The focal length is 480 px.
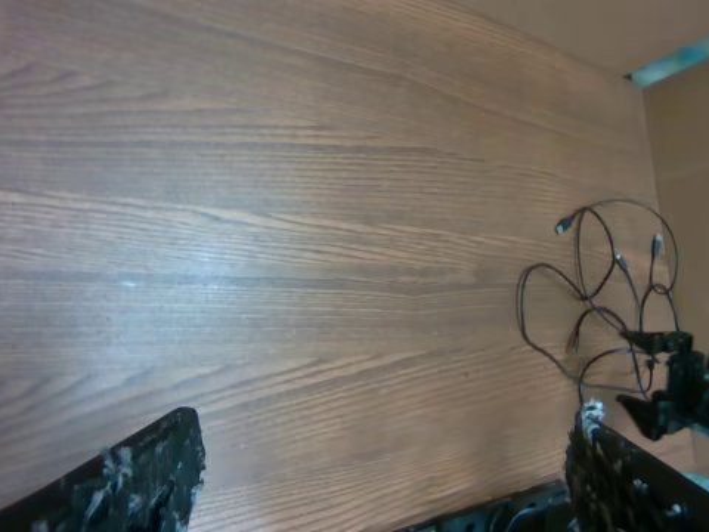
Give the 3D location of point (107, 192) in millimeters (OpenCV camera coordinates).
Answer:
(-234, -69, 474)

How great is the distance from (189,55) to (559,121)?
626 millimetres

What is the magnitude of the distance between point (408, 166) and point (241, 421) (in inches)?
15.09

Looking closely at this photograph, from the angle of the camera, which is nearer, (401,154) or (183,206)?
(183,206)

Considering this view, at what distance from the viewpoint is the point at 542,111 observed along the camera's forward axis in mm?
818

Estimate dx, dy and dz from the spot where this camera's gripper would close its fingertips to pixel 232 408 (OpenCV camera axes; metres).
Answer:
(-0.129, 0.111, 0.401)

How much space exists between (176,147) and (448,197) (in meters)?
0.36

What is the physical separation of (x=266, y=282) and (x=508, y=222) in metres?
0.40

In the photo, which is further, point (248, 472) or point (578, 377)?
point (578, 377)

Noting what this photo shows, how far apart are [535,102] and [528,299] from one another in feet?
1.15

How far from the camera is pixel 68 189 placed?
0.46m

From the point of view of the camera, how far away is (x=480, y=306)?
675 mm

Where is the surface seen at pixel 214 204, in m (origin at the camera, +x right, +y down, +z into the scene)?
(-0.146, -0.065, 0.521)

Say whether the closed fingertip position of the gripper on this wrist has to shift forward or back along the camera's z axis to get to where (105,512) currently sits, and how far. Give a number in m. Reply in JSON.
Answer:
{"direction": "back", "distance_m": 0.028}

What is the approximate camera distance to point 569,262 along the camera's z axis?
78.6 cm

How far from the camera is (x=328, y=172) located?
593mm

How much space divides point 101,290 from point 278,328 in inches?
6.82

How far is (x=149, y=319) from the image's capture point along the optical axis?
47.3 cm

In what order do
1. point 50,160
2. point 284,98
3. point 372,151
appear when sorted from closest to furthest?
point 50,160 → point 284,98 → point 372,151

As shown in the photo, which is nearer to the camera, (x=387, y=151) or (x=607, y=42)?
(x=387, y=151)

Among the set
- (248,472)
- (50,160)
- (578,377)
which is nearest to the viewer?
(50,160)

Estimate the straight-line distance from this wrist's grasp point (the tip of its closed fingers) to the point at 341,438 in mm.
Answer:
479

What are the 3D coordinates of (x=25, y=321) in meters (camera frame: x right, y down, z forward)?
(-0.279, 0.047, 0.428)

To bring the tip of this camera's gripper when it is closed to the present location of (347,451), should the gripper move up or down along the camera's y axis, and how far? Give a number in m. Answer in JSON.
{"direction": "down", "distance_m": 0.177}

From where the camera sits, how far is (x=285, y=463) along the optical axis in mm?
512

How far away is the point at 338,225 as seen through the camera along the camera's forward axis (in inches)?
23.15

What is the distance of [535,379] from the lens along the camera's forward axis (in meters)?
0.71
